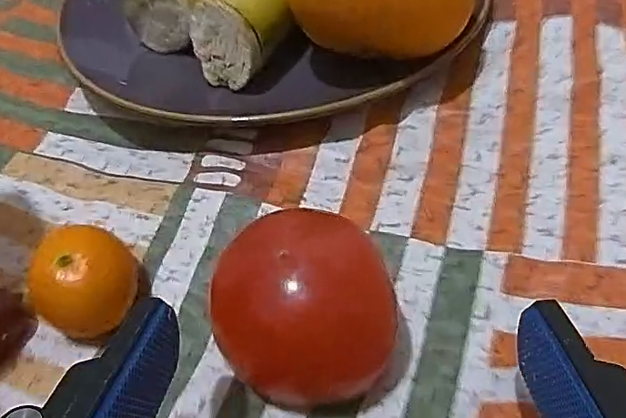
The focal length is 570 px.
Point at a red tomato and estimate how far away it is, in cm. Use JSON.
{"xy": [303, 307], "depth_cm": 11.8}
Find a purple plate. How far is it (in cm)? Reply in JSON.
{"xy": [307, 81], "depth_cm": 20.8}
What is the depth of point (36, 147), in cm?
20.5
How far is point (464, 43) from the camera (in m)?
0.20
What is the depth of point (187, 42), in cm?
21.7
